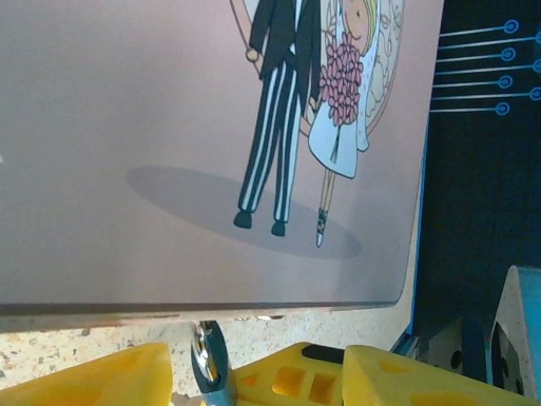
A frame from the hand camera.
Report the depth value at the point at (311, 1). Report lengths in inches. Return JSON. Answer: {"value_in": 4.1}
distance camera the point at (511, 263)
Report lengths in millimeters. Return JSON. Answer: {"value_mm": 608}
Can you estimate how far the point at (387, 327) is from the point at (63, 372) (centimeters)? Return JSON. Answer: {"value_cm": 50.0}
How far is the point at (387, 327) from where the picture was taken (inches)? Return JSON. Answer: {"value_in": 20.4}
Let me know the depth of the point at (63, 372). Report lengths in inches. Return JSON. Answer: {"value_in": 2.8}
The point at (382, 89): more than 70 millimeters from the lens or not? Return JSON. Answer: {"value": true}
